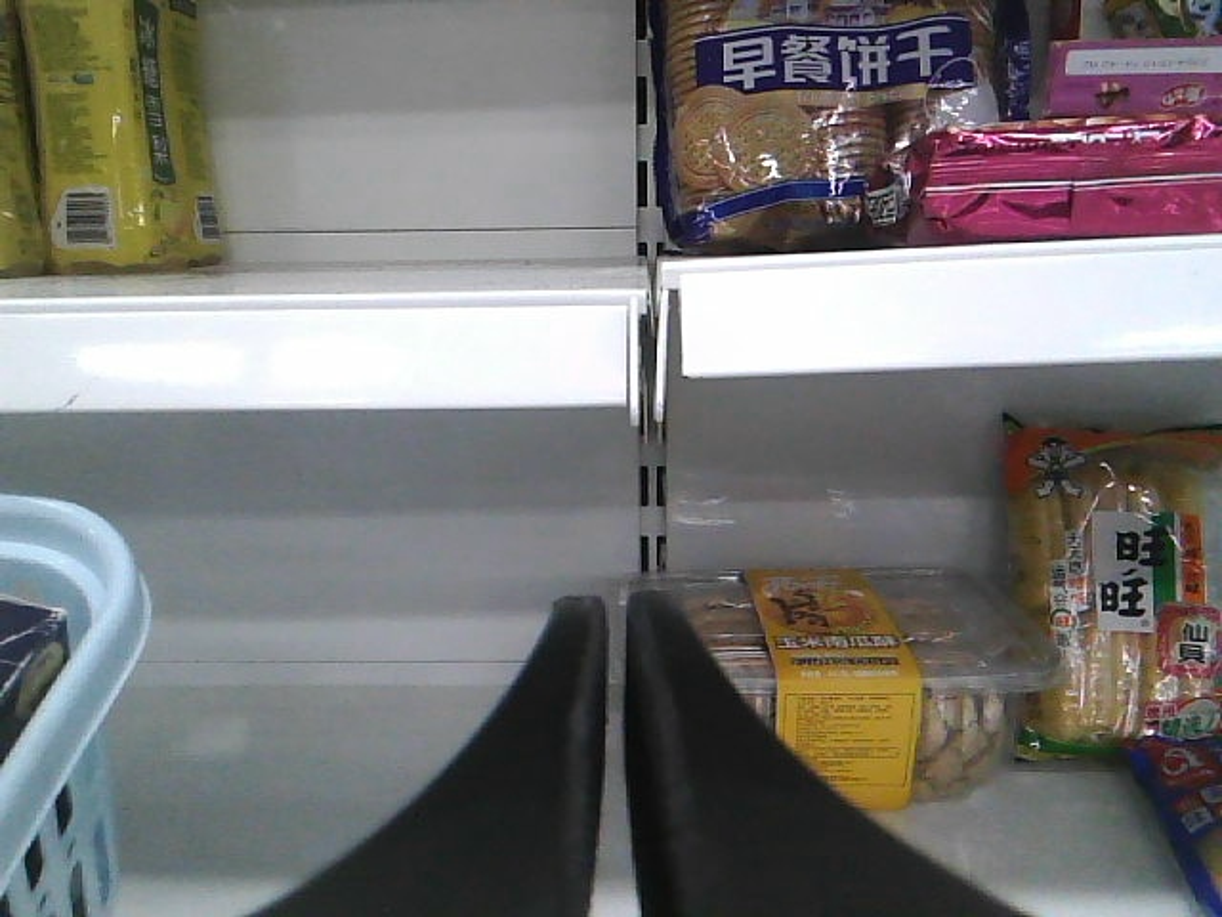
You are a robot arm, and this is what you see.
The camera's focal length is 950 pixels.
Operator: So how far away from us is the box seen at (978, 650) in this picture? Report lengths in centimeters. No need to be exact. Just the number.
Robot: 50
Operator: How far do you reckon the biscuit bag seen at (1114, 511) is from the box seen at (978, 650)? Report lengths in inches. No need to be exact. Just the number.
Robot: 5
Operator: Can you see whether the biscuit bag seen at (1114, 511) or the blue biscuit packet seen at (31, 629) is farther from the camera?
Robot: biscuit bag
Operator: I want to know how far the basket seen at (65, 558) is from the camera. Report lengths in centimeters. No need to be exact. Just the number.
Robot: 29
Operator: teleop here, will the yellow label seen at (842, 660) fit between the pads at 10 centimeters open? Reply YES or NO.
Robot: YES.
